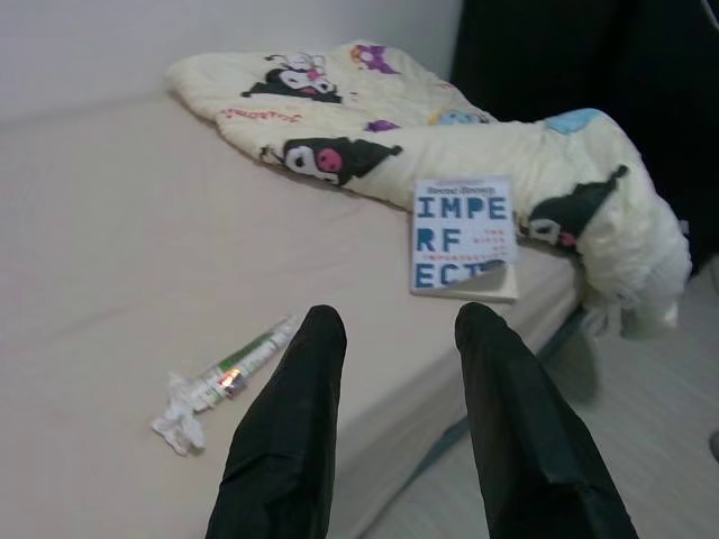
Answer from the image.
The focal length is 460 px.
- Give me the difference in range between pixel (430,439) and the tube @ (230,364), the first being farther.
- 12.7 cm
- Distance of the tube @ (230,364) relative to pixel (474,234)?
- 38.0 cm
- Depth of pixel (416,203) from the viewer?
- 71.0 cm
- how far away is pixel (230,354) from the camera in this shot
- 53.0 cm
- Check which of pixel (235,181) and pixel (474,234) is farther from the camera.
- pixel (235,181)
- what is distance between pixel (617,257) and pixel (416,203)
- 30.3 cm
